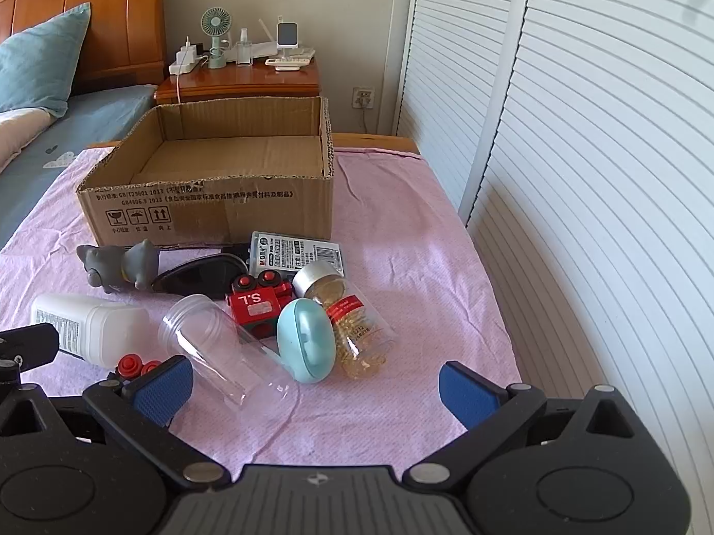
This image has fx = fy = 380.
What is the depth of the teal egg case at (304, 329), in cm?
26.4
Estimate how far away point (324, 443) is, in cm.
23.6
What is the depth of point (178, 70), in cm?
102.2
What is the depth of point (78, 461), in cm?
5.1
